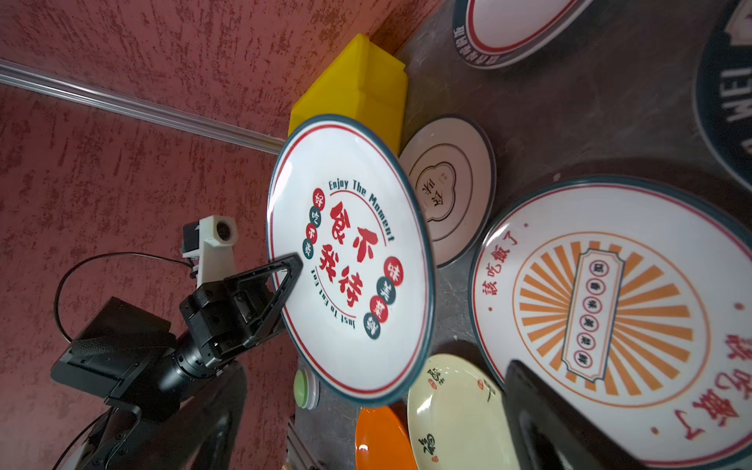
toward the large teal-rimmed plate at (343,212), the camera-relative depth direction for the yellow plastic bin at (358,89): closer
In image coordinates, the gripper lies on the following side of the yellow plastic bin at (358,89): right.
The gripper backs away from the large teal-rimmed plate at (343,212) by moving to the right.
